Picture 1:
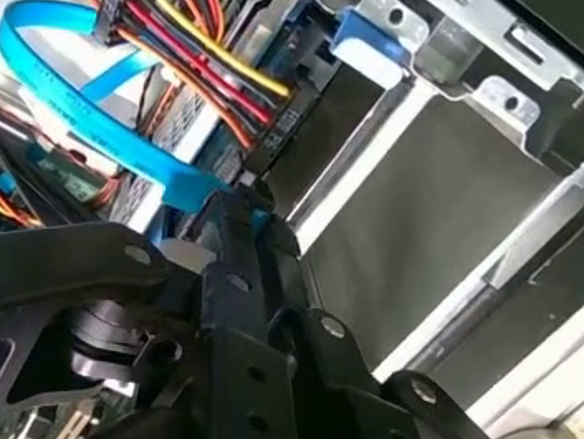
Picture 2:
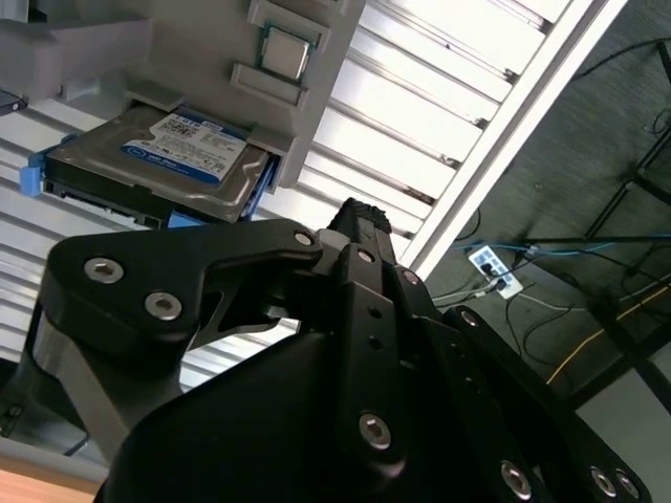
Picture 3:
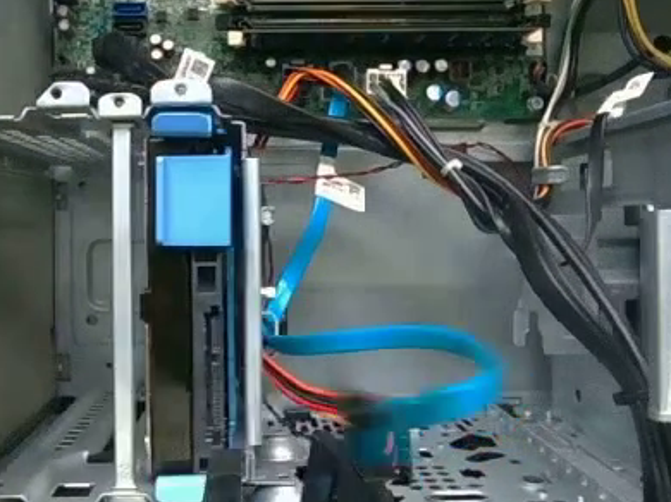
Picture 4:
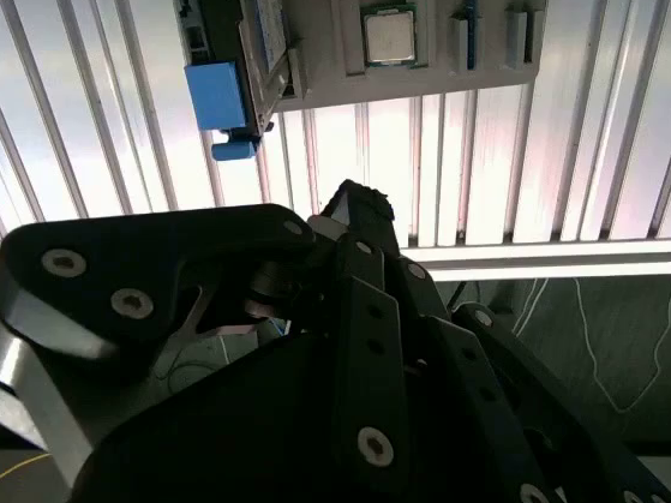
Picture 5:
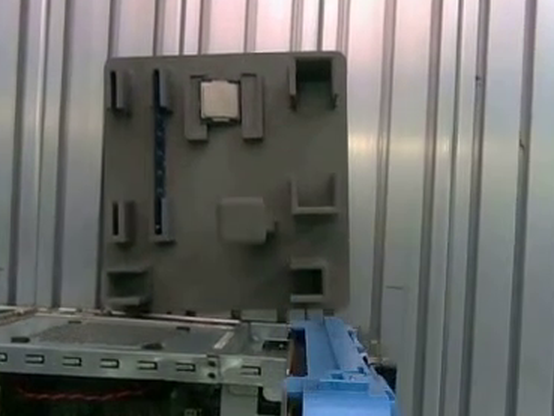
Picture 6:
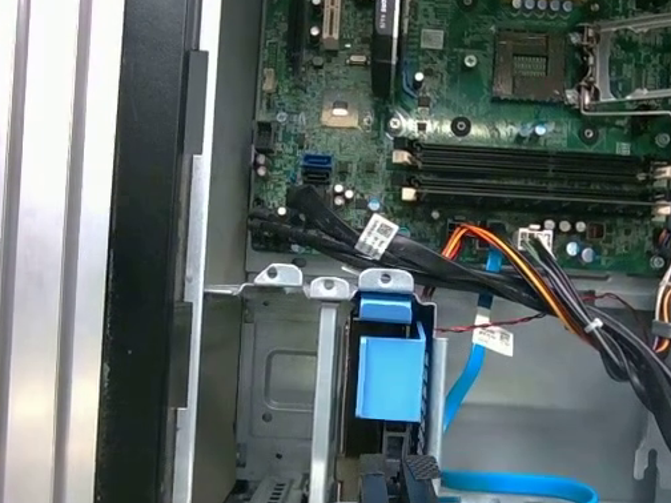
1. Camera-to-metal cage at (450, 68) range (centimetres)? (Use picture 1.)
16.2
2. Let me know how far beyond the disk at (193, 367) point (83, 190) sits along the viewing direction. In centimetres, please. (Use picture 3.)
13.6
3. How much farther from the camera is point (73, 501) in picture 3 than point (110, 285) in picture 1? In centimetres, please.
9.6
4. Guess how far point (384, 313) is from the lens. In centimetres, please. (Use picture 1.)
24.1
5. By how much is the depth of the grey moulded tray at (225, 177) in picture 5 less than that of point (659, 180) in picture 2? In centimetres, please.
69.1
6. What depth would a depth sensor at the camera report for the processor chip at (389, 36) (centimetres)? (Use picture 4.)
30.7
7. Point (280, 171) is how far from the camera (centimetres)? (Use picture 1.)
17.2
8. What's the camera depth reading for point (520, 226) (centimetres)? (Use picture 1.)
17.2
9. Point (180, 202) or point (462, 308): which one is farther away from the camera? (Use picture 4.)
point (180, 202)
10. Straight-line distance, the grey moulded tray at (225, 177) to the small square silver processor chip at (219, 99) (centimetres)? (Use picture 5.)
6.5
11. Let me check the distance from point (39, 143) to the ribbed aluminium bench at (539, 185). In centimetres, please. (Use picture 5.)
43.5
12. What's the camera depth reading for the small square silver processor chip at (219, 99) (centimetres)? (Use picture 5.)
50.7
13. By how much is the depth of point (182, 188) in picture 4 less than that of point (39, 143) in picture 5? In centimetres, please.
14.4
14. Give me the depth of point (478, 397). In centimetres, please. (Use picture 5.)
49.5
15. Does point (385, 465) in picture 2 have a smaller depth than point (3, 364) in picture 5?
Yes.
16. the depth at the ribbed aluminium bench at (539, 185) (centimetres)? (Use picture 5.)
50.5
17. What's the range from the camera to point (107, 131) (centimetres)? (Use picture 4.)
36.7
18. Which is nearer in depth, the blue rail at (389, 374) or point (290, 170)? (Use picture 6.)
blue rail at (389, 374)
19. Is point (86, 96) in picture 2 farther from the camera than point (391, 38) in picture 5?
No.
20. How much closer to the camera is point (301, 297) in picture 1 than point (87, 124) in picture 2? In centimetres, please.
22.1
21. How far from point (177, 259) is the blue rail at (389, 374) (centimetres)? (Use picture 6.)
7.3
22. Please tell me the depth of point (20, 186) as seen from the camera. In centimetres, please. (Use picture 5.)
53.2
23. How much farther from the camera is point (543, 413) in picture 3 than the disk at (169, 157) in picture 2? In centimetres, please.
11.1
